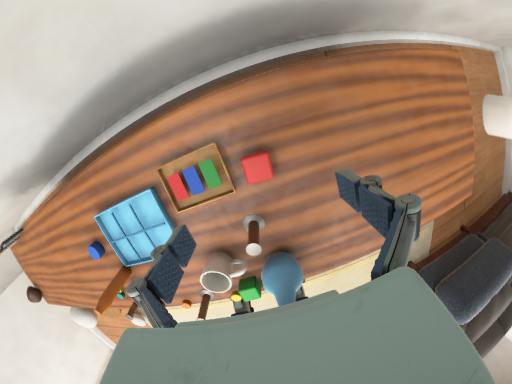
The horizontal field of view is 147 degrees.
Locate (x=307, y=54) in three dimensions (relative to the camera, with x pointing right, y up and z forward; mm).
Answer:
(285, 761, 896)

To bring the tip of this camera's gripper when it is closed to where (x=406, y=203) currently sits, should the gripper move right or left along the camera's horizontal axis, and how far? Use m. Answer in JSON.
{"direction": "right", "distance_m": 0.072}

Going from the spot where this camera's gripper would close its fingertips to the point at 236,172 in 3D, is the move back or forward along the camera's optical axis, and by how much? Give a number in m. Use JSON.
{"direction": "forward", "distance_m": 0.202}

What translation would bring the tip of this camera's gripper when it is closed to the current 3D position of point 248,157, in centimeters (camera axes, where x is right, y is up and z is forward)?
(-1.8, 7.5, 16.5)

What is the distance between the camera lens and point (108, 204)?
394mm

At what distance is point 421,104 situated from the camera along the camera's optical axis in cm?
31.5

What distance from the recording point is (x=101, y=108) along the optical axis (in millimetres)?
620

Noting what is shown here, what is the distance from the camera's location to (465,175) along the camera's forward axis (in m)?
0.372

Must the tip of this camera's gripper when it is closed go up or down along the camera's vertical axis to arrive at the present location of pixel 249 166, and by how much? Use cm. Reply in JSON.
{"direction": "up", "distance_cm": 6.0}

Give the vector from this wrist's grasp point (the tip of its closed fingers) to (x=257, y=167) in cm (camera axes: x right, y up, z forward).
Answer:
(-0.2, 5.9, 16.9)

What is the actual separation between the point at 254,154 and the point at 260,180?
0.152ft

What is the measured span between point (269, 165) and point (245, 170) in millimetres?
42

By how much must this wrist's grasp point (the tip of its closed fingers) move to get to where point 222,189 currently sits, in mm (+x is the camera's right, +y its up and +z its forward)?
(-69, 22, 210)

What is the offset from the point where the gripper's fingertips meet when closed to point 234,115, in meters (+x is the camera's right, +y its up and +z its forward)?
(-0.043, 0.153, 0.166)

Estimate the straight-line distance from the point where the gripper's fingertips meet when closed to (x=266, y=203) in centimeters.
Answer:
22.5

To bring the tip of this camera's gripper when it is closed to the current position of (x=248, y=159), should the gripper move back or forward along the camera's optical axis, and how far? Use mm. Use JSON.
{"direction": "forward", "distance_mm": 164}

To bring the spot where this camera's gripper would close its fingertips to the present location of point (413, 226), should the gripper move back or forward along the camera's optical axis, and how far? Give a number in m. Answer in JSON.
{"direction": "back", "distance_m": 0.094}

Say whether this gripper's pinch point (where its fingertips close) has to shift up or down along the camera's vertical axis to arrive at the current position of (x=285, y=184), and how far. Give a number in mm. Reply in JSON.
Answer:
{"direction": "up", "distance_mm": 31}

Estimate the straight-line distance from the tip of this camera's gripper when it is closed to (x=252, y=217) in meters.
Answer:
0.231
